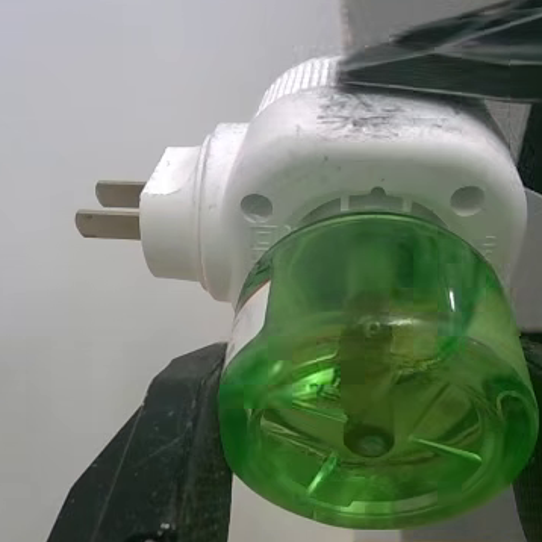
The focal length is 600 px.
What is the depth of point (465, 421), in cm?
7.3
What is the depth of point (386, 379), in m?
0.07
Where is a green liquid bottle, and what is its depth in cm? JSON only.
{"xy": [379, 409], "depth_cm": 7.3}
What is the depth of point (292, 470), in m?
0.08
